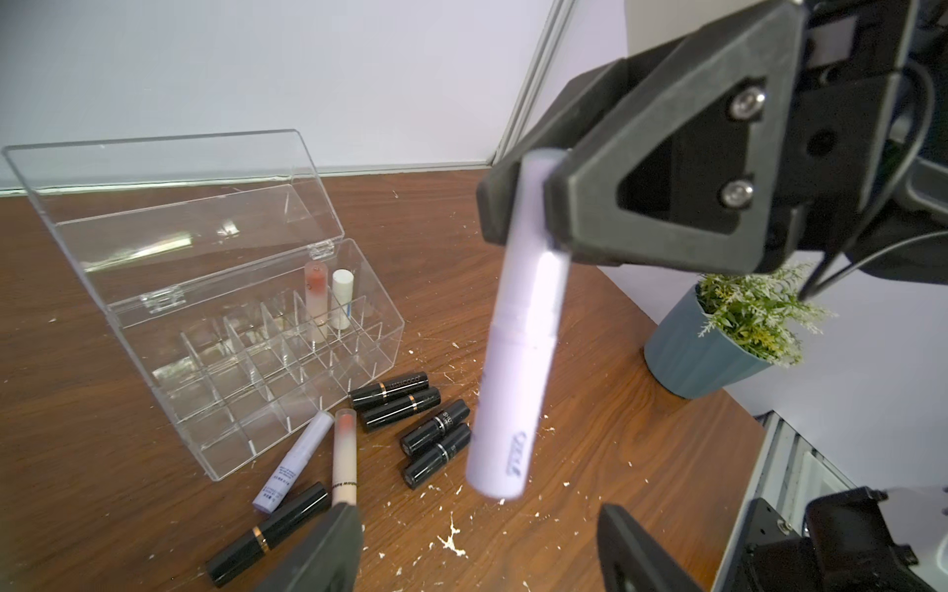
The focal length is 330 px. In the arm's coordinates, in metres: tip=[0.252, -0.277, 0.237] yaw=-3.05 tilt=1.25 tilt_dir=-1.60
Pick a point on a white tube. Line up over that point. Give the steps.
White tube: pixel (528, 307)
Spot straight below the gripper: (474, 510)
Offset right in the image ≈ -0.003 m
Offset up in the image ≈ 0.028 m
Image right, in the arm's axes = (cos(yaw), sin(yaw)) = (cos(-3.05), sin(-3.05)) = (-0.996, -0.091)
Image up, in the arm's axes = (-sin(yaw), cos(yaw)) = (0.091, -0.996)
Move = offset right * image right + offset up * image up = -0.003 * (-0.996, -0.091) + 0.028 * (0.091, -0.996) = (0.006, -0.028) m
Target = tip + move = (0.252, -0.277) + (0.006, -0.028) = (0.258, -0.305) m
Distance to move = sqrt(0.006^2 + (-0.028)^2) = 0.029 m
Lined up already (within 0.02 m)? 0.029 >= 0.02, so no
